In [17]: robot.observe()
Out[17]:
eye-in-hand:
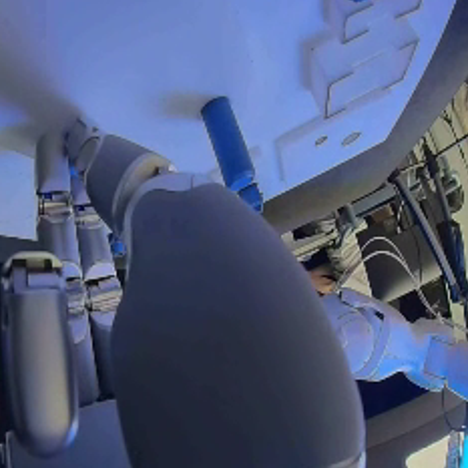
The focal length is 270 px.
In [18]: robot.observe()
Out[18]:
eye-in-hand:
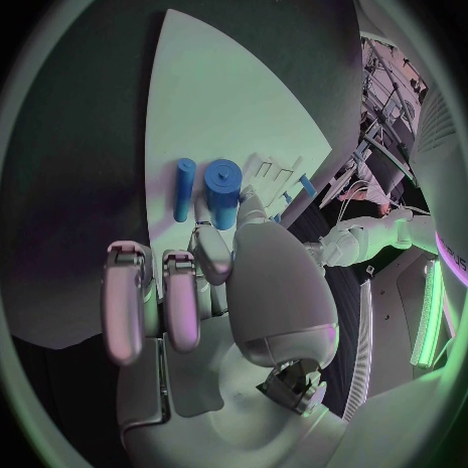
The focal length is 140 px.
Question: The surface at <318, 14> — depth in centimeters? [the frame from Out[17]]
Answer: 12.5 cm or so.

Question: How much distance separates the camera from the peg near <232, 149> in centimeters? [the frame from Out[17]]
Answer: Roughly 13.1 cm.

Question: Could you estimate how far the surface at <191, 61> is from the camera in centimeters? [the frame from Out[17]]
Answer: It's about 11.9 cm away.

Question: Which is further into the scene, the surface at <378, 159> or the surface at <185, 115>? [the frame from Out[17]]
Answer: Farther: the surface at <378, 159>

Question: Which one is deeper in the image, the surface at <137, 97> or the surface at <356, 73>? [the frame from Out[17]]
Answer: The surface at <356, 73> lies farther out.

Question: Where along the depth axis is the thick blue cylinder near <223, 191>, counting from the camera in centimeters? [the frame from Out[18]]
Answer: The thick blue cylinder near <223, 191> sits about 10.8 cm away.

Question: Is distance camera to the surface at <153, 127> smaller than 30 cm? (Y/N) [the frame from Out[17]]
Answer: Y

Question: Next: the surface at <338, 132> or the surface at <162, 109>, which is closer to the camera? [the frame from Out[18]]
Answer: The surface at <162, 109> is closest.

